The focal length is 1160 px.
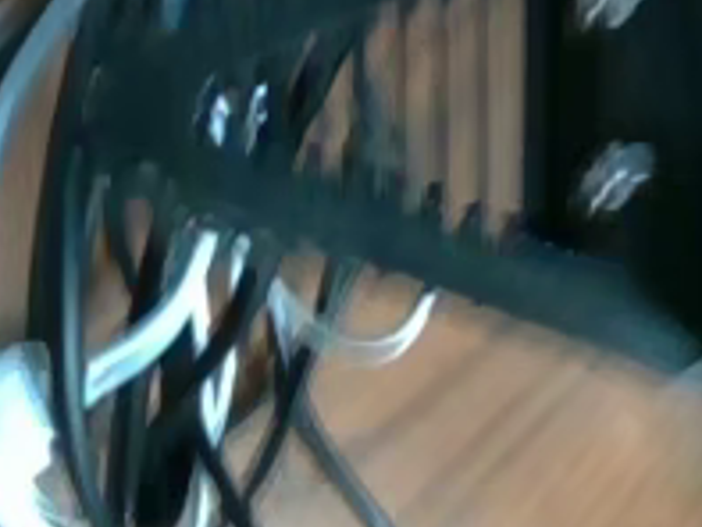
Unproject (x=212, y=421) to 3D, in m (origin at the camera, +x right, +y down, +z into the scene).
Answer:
(-0.030, 0.034, 0.243)

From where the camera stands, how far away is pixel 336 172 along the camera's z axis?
0.14m

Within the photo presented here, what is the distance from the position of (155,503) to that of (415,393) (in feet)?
0.29

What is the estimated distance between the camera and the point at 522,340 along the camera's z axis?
0.32 meters

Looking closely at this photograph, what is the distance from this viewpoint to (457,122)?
12.03 inches

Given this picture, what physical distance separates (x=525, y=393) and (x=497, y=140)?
2.75 inches

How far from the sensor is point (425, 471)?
300 mm

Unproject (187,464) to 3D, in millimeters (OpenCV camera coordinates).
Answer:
(-34, 42, 237)

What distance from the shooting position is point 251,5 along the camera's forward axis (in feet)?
0.45

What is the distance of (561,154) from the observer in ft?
0.46

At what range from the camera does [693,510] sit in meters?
0.37

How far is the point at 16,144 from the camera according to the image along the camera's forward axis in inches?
8.67

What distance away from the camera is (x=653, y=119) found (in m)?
0.13

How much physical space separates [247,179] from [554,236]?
0.04 m

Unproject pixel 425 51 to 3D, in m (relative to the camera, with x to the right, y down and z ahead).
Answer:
(0.018, -0.053, 0.298)
